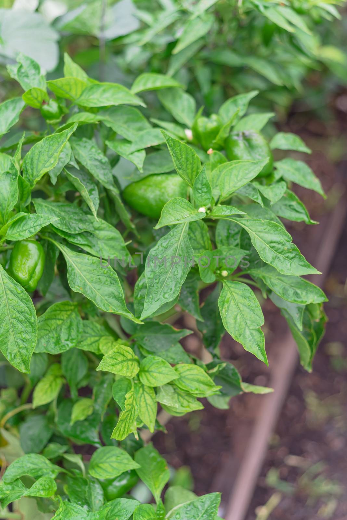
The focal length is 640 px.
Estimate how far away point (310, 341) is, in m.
0.720
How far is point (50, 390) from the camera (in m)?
0.752
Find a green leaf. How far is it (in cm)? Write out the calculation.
Pixel: (167, 268)
Edge pixels: (145, 317), (185, 223)
Size in the image = sqrt((185 - 145)**2 + (317 - 223)**2) = 102 px
Physical size ~ 9.8 cm
Distance from the camera = focal length * physical size / size in the image = 640 * 9.8 / 102 = 61.5 cm
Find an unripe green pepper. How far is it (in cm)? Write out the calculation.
Pixel: (154, 193)
Edge pixels: (126, 202), (185, 182)
Size in the image = sqrt((185 - 126)**2 + (202 - 182)**2) = 62 px
Physical size ~ 6.7 cm
Distance from the camera = focal length * physical size / size in the image = 640 * 6.7 / 62 = 69.2 cm
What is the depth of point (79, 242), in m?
0.643
